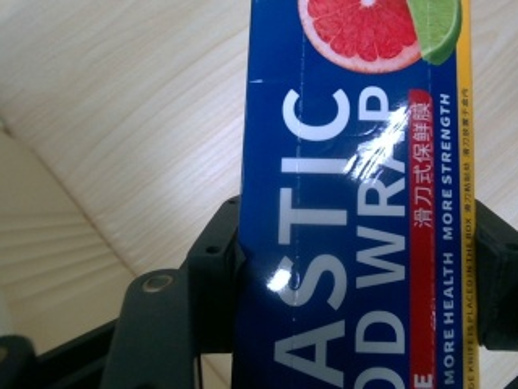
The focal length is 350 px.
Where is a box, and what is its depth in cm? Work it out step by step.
Pixel: (358, 302)
Edges: (242, 194), (473, 194)
Size in pixels = 473 - 242 = 231 px
Actual size ≈ 5.4 cm
Depth = focal length * actual size / size in pixels = 350 * 5.4 / 231 = 8.2 cm
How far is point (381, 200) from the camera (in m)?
0.079
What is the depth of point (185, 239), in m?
0.266
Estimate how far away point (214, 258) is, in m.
0.071
